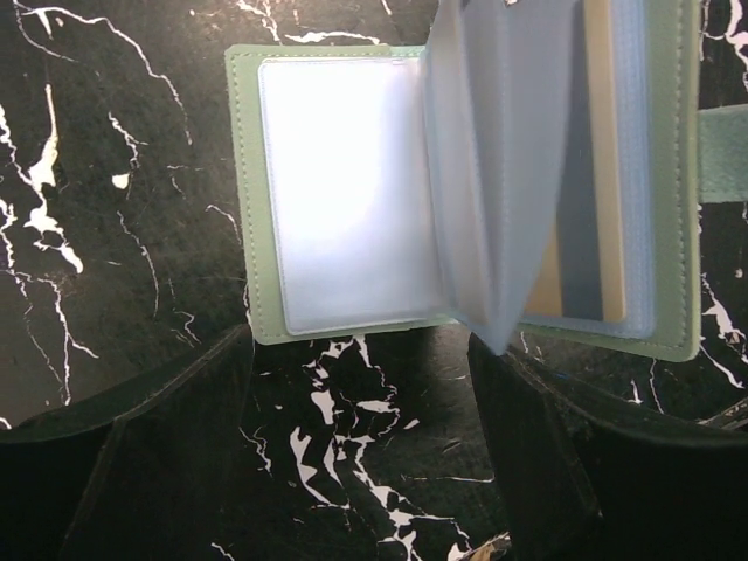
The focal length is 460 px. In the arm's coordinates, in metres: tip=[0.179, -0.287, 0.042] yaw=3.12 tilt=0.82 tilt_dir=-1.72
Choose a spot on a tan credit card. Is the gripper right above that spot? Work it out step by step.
Tan credit card: at (580, 283)
Spot straight below the gripper: (354, 332)
Error right in the picture ~ 0.060 m
Error up in the picture ~ 0.019 m
Picture right, in the arm's axes = (cos(yaw), sin(yaw)) = (cos(3.12), sin(3.12)) = (-1.000, 0.022)
Picture up, in the arm's axes = (-sin(yaw), cos(yaw)) = (-0.022, -1.000)
Move = error right * picture right + error up * picture up = 0.060 * (-1.000, 0.022) + 0.019 * (-0.022, -1.000) = (-0.060, -0.018) m
Target = tip + move = (0.179, -0.287) + (-0.060, -0.018) = (0.119, -0.305) m
Length of the move = sqrt((-0.060)**2 + (-0.018)**2) = 0.063 m
Lined up (within 0.02 m)? 0.063 >= 0.02, so no
